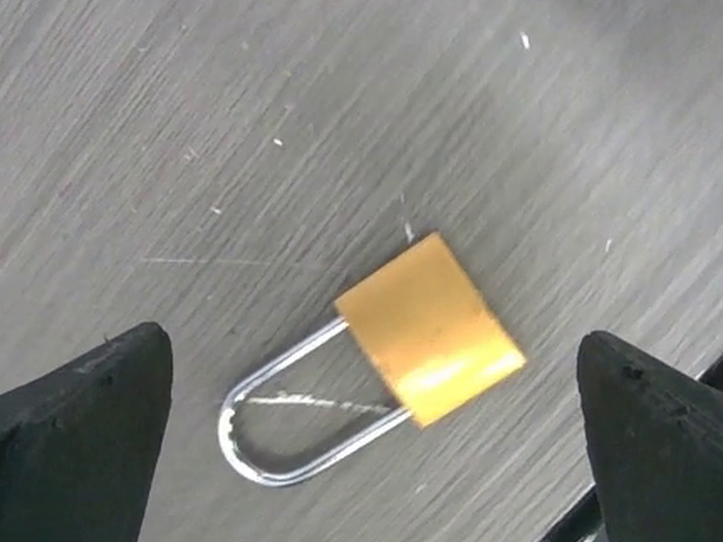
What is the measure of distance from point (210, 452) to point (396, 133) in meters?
0.142

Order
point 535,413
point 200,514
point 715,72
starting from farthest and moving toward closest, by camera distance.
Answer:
point 200,514 > point 535,413 > point 715,72

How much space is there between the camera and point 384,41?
25.4 centimetres

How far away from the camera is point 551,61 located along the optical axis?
248 millimetres

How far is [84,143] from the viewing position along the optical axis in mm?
273

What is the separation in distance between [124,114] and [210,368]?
0.100m

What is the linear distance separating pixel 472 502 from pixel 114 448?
188 millimetres

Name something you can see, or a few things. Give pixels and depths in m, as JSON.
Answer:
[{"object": "small padlock", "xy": [433, 331], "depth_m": 0.251}, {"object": "counter", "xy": [10, 96], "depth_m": 0.274}]

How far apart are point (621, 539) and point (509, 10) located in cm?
18.5

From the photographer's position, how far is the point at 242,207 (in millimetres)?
269

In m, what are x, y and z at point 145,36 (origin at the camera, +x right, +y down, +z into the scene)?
(-0.079, -0.086, 0.264)

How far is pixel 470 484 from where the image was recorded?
276 millimetres

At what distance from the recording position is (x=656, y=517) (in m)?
0.105

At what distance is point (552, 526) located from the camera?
275 mm

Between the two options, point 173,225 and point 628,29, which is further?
point 173,225

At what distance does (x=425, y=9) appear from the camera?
0.250 metres

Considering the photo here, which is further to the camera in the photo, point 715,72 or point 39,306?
point 39,306

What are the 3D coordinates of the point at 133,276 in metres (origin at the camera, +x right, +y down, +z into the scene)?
(-0.087, 0.002, 0.279)
